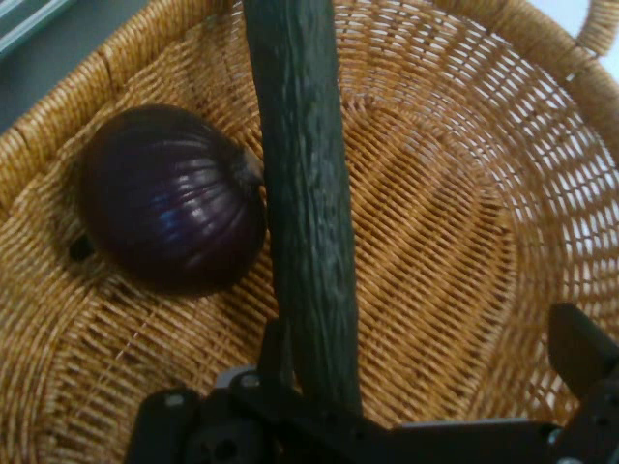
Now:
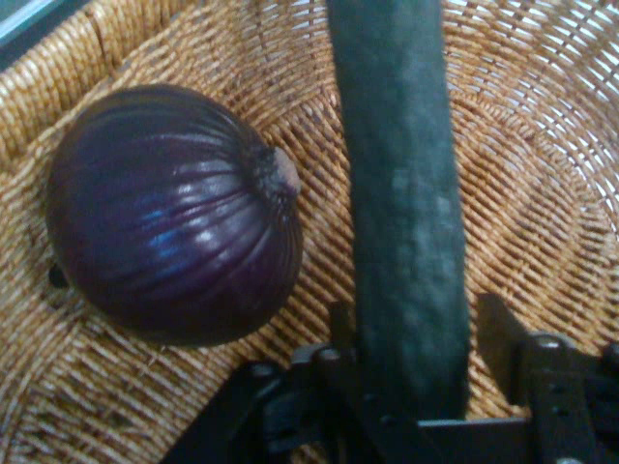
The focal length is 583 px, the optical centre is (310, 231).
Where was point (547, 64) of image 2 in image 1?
[452, 79]
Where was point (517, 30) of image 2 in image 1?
[427, 53]
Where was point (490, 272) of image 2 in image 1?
[411, 240]
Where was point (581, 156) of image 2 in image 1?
[480, 150]
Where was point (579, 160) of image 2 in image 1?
[478, 154]
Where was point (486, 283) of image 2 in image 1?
[408, 249]
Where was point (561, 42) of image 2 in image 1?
[461, 61]
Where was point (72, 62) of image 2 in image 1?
[89, 89]
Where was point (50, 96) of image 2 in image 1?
[74, 115]
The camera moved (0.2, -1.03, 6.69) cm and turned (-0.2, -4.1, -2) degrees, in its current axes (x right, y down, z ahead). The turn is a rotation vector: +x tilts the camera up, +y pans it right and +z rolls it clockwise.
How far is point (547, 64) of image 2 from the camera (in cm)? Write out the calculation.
In image 1: (452, 79)
Lens distortion: small
Corrected for the turn = (452, 79) rotated by (0.2, 4.1, 2) degrees = (503, 80)
Shift in x = 503 - 547 = -44 px
Pixels from centre = 503 - 310 = 193 px
Depth = (focal length * move right - pixels from centre * move ahead) / shift = (583 * 0.2 - 193 * 6.69) / (-44) = (116.6 - 1291.17) / (-44) = -1174.57 / (-44) = 26.7 cm
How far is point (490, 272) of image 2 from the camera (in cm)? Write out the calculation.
In image 1: (411, 240)
Lens distortion: small
Corrected for the turn = (411, 240) rotated by (0.2, 4.1, 2) degrees = (454, 242)
Shift in x = 454 - 490 = -36 px
Pixels from centre = 454 - 310 = 144 px
Depth = (focal length * move right - pixels from centre * move ahead) / shift = (583 * 0.2 - 144 * 6.69) / (-36) = (116.6 - 963.36) / (-36) = -846.76 / (-36) = 23.5 cm
